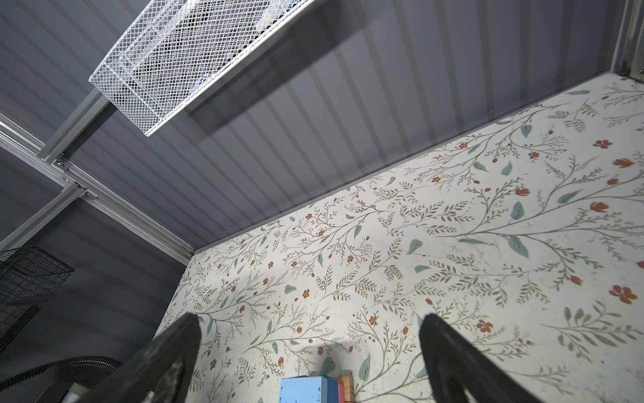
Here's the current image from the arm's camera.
Point <388, 254> lies at a distance from the back wall @ <313, 121> of about 30.8 cm.
Point <103, 287> lies at a distance from point <469, 210> of about 90.9 cm.
Point <397, 208> lies at a distance from point <232, 176> of about 43.7 cm.
Point <169, 288> lies at a distance from point <378, 281> of about 74.8 cm.
From where the picture was taken, the back wall @ <313, 121> is about 51.2 cm away.
The distance from the camera to point <378, 281> is 37.9 cm.
The camera sees point <388, 254> at a depth of 40.0 cm.
Out of point <397, 208> and point <103, 287>, the one further from the camera is point <103, 287>.
